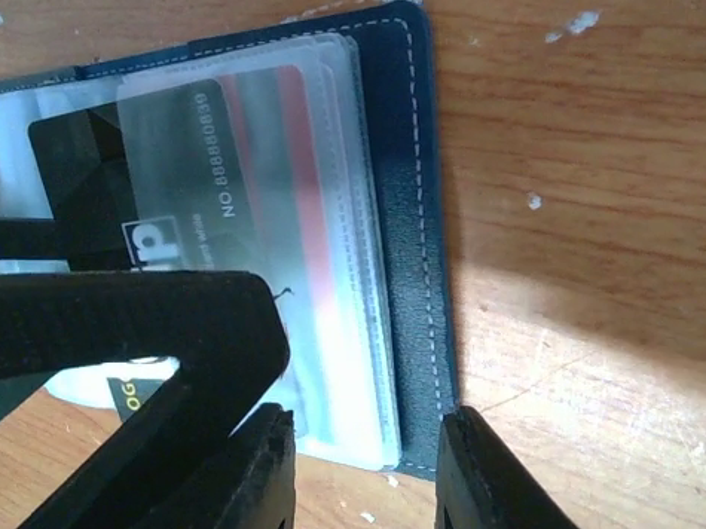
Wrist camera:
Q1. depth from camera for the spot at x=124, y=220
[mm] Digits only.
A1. 138

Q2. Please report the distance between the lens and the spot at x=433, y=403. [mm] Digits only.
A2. 130

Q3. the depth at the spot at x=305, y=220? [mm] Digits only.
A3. 122

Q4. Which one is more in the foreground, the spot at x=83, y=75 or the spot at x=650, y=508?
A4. spot at x=650, y=508

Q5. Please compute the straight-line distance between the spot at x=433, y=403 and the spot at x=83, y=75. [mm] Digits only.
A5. 127

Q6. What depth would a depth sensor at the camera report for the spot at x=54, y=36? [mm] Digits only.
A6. 163

